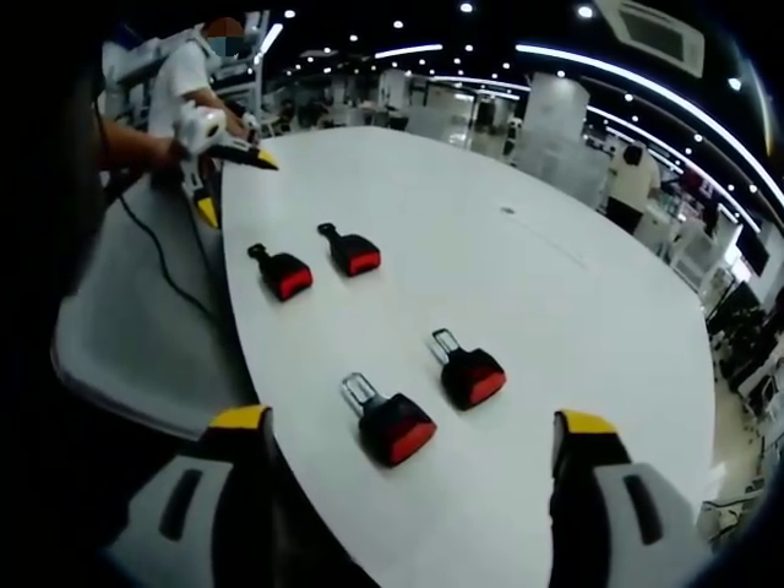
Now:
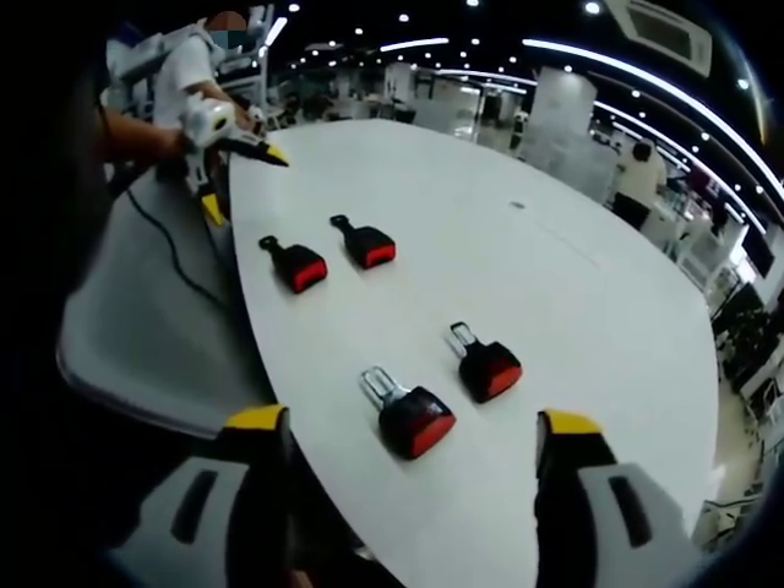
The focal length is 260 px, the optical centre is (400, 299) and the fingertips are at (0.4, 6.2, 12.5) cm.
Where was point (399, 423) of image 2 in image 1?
[379, 429]
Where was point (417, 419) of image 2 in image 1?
[396, 426]
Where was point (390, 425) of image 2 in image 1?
[370, 432]
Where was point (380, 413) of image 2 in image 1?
[360, 419]
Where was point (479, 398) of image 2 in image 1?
[461, 405]
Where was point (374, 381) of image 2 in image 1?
[355, 388]
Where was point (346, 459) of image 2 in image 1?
[327, 466]
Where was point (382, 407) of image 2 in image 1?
[363, 413]
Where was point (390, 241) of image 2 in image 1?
[375, 249]
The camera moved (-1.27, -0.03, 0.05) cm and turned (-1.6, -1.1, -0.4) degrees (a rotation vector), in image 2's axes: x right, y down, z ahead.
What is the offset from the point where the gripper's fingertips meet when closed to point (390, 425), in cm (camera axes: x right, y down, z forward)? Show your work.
In image 1: (370, 432)
Lens distortion: too large to triangulate
Estimated depth: about 18.6 cm
Right of the camera: about -0.8 cm
Down from the camera: about 9.8 cm
From the fingertips = (right, down, depth) - fingertips = (-0.8, 9.8, 18.6) - (0.4, 6.2, 12.5) = (-1.2, 3.6, 6.1) cm
Between the fingers? no
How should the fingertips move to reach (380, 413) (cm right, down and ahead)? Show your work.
In image 1: (360, 419)
Lens distortion: too large to triangulate
Estimated depth: about 19.6 cm
Right of the camera: about -1.6 cm
Down from the camera: about 9.2 cm
From the fingertips = (right, down, depth) - fingertips = (-1.6, 9.2, 19.6) - (0.4, 6.2, 12.5) = (-2.0, 3.0, 7.1) cm
Between the fingers? no
